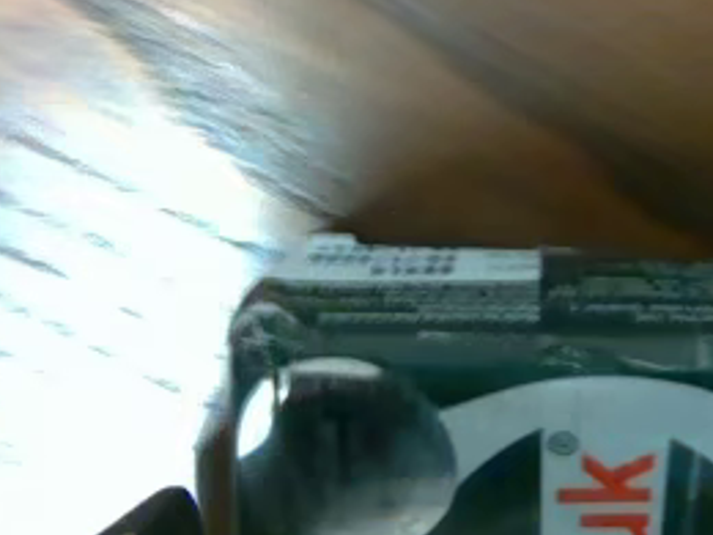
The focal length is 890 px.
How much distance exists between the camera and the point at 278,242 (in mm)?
93

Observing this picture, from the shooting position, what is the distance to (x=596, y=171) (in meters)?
0.084

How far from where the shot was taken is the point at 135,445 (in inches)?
4.05

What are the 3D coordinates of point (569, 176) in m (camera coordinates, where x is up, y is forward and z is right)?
(0.009, 0.085, 0.021)

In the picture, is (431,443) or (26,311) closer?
(431,443)

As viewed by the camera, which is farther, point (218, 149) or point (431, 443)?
point (218, 149)

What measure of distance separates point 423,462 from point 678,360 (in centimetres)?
2.1

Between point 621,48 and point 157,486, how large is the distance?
68 mm

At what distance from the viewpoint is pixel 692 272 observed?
7.8cm

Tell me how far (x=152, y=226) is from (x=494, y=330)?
0.140 feet

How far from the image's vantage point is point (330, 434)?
0.226 feet

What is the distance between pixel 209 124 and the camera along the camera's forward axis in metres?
0.090

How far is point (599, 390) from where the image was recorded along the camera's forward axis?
64 millimetres

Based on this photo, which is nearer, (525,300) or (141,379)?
(525,300)

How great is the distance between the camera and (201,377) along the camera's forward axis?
0.099 meters

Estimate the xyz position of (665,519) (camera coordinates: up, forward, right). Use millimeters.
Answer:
(-19, 66, 24)

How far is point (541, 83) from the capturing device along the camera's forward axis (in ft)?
0.271

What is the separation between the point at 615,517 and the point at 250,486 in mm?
28

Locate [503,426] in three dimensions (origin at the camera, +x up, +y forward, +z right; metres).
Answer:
(-0.012, 0.066, 0.011)

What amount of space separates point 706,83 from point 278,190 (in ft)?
0.141
